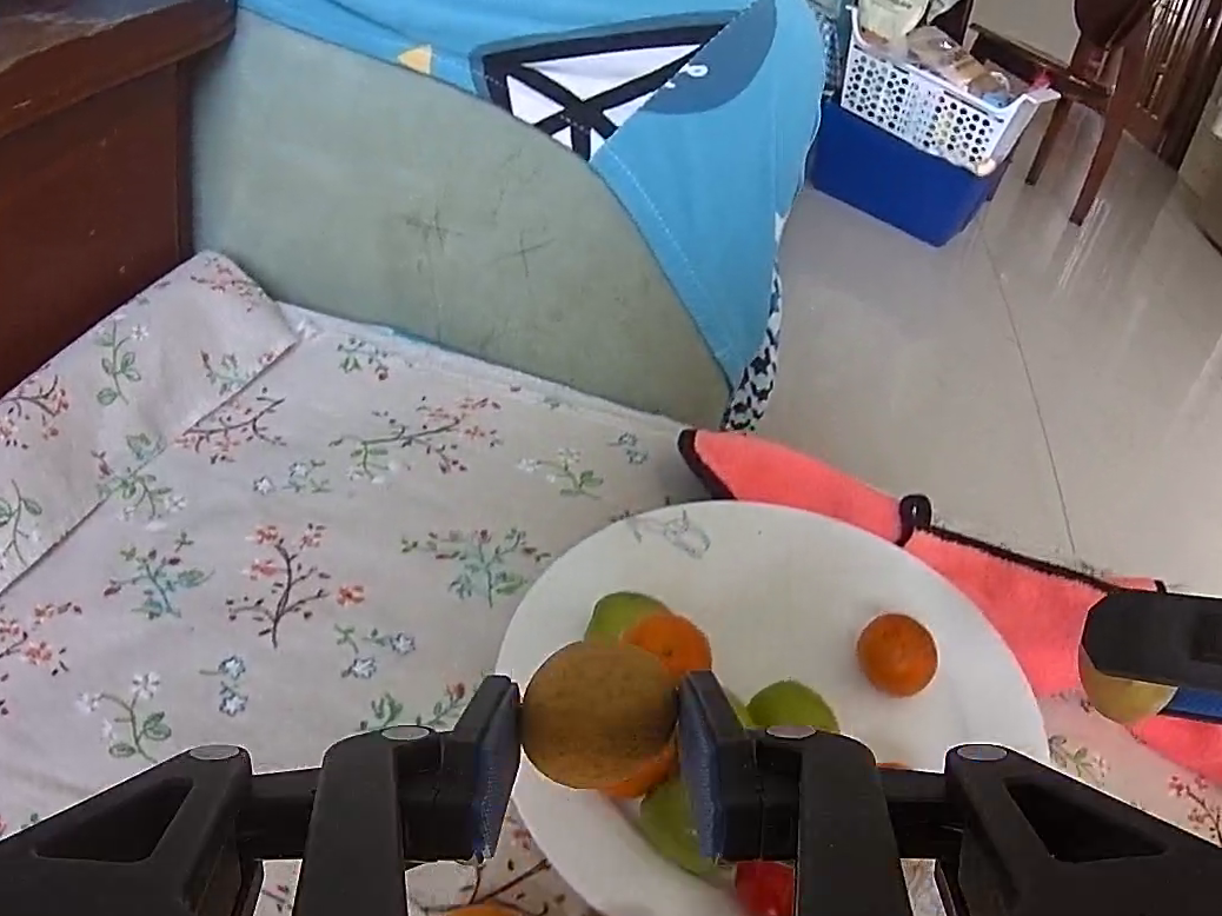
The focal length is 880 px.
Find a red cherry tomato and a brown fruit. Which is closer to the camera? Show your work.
Red cherry tomato: pixel (765, 884), depth ~ 23.3 cm
Brown fruit: pixel (602, 703), depth ~ 14.0 cm
Comparison: 14.0 < 23.3
Closer: brown fruit
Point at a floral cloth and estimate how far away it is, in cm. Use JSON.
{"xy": [300, 517], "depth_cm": 34.3}
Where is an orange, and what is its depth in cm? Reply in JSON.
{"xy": [896, 650], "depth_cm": 30.5}
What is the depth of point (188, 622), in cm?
29.0
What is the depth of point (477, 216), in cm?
41.8
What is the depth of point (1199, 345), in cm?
172.7
